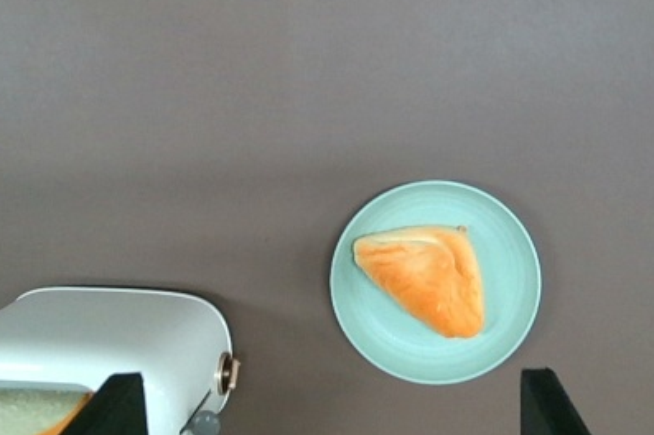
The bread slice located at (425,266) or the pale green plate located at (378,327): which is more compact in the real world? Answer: the bread slice
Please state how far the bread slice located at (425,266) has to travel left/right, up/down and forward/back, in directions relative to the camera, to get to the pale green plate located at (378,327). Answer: 44mm to the left, 69mm down and 44mm forward
